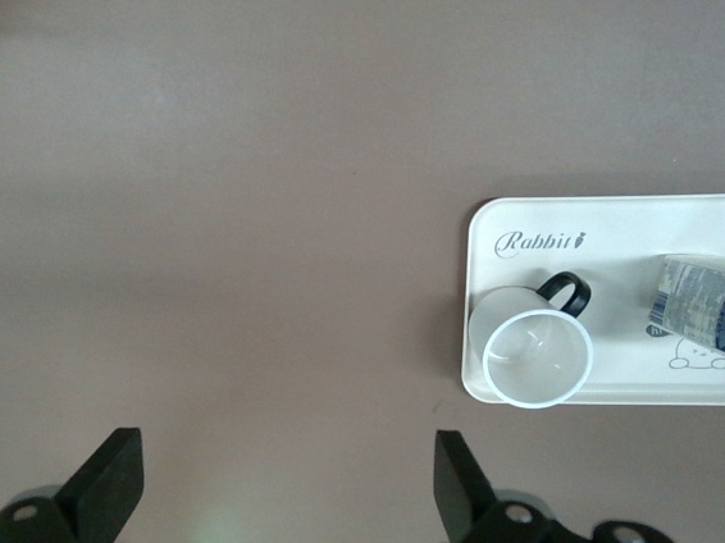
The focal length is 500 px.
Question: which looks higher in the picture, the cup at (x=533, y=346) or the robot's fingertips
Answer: the cup at (x=533, y=346)

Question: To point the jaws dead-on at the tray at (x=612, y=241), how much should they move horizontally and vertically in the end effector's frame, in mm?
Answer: right: 300 and up: 61

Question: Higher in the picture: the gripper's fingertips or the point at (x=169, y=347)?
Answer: the point at (x=169, y=347)

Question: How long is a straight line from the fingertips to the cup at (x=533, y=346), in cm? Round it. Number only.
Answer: 43

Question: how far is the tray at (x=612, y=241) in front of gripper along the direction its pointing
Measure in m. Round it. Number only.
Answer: 0.33

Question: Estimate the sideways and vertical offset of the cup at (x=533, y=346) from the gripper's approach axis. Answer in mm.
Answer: right: 235 and down: 50

